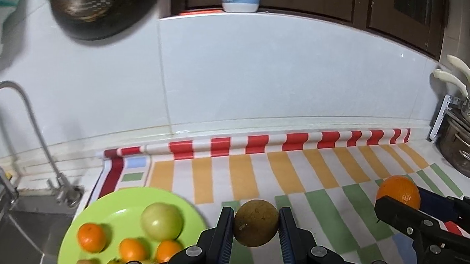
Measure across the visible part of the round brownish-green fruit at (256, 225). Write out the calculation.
Physical span: about 2.7 cm
Endpoints: (256, 199), (256, 247)
Span in pixels = 247 - 199 = 48 px
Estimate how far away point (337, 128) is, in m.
0.396
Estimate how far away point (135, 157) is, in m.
0.340
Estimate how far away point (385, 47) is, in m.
0.315
